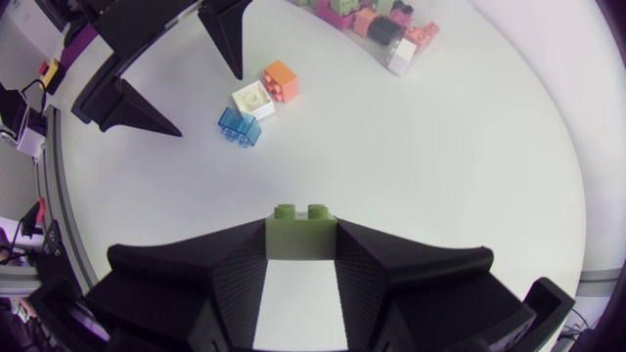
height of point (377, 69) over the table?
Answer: 0.0 cm
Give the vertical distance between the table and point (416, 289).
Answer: 15.9 cm
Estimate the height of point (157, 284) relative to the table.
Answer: 16.0 cm
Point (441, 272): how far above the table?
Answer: 16.1 cm
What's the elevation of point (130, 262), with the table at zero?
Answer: 16.2 cm
